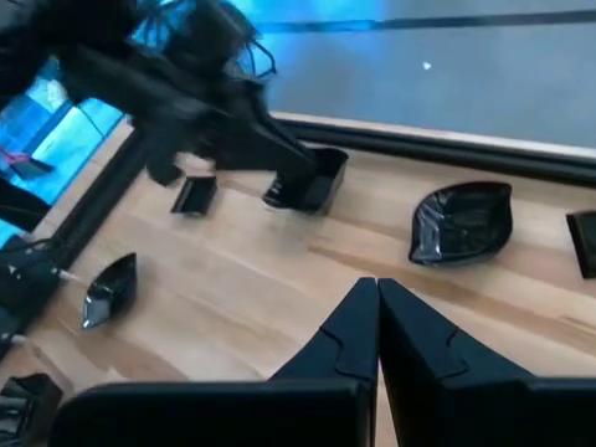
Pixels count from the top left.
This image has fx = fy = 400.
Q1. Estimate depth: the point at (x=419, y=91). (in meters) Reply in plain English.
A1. Seen from the camera, the point at (x=419, y=91) lies at a depth of 1.689 m.

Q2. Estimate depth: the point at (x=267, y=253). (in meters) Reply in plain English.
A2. Seen from the camera, the point at (x=267, y=253) lies at a depth of 0.481 m.

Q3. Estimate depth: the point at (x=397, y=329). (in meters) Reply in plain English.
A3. Seen from the camera, the point at (x=397, y=329) lies at a depth of 0.077 m.

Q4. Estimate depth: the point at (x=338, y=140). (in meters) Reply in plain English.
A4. Seen from the camera, the point at (x=338, y=140) lies at a depth of 0.500 m.

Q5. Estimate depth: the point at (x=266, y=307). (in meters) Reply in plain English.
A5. Seen from the camera, the point at (x=266, y=307) lies at a depth of 0.444 m.

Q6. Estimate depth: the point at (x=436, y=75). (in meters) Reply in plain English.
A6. Seen from the camera, the point at (x=436, y=75) lies at a depth of 1.681 m.

